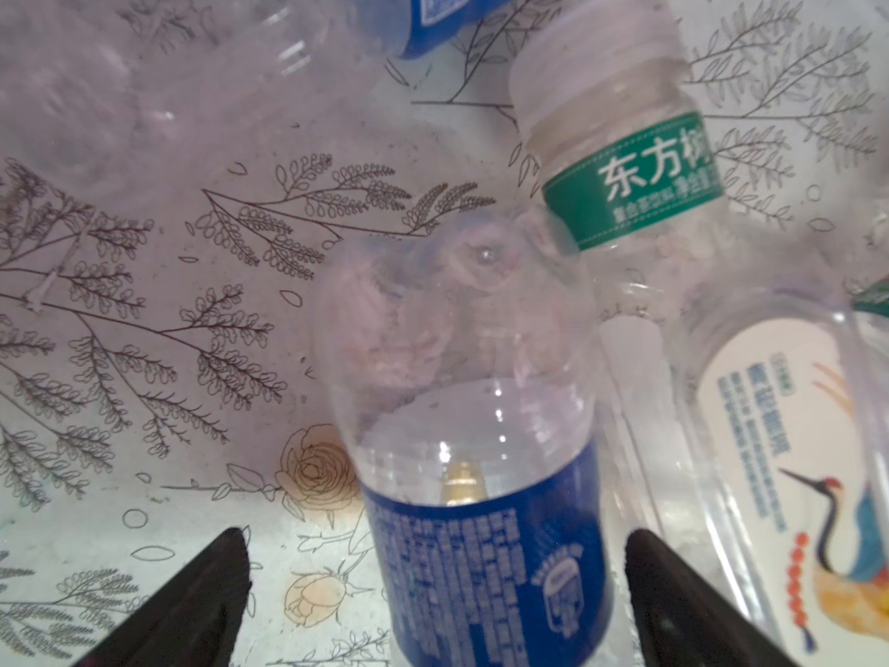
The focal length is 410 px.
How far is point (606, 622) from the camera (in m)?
0.090
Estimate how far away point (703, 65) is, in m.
0.138
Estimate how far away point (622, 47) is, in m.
0.091
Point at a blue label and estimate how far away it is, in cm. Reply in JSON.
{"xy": [500, 593], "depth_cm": 7.8}
